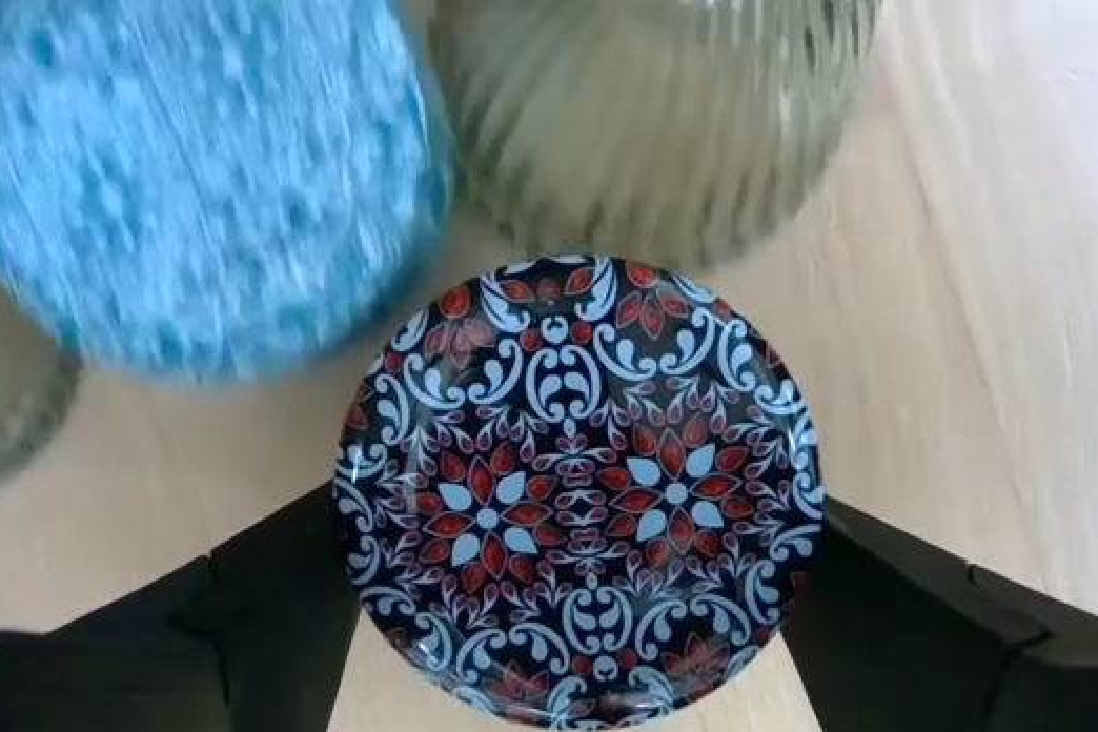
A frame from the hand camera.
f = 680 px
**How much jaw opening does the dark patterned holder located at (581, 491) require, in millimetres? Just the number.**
60

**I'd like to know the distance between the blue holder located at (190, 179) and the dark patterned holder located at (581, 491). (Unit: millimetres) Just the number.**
64

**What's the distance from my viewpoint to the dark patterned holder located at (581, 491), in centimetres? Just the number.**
8.4

